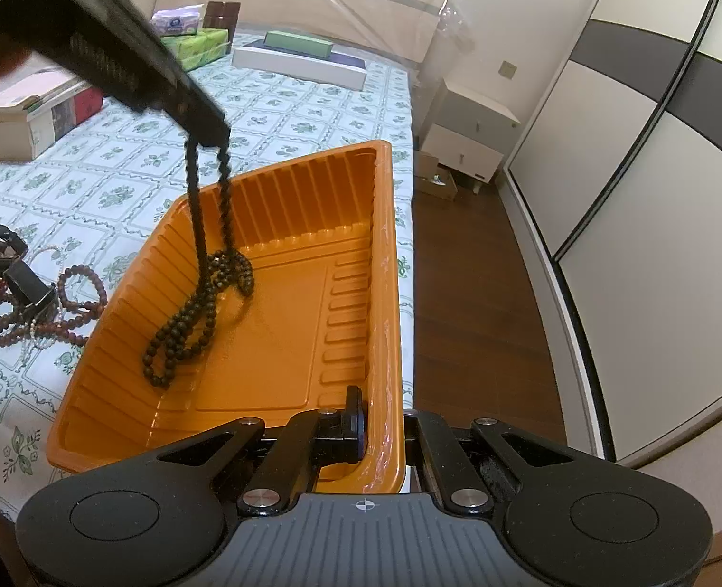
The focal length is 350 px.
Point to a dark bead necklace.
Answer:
[200, 310]

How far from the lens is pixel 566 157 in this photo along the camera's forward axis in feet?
4.388

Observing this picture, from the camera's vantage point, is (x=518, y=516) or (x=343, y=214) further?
(x=343, y=214)

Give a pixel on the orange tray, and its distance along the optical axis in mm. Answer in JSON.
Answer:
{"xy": [290, 286], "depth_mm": 255}

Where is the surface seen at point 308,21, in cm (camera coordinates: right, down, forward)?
(-26.8, -139.2, 142.3)

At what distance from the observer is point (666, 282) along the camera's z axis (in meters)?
0.732

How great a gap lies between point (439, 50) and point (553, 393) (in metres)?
1.679

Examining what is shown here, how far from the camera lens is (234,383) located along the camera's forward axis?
20.4 centimetres

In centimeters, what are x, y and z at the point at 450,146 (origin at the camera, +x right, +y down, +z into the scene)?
(43.3, -72.7, 161.8)

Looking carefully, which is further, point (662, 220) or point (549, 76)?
point (549, 76)

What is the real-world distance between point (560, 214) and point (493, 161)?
487 millimetres

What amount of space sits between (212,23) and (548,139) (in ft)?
5.100

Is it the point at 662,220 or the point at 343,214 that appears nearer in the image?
the point at 343,214

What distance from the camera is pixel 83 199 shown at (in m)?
0.329

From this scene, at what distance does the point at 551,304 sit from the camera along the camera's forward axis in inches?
47.92

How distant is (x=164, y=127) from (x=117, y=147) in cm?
9.4

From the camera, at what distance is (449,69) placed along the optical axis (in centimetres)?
160.0

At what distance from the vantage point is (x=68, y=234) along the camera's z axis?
28.8 centimetres

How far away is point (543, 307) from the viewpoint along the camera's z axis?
1263 millimetres
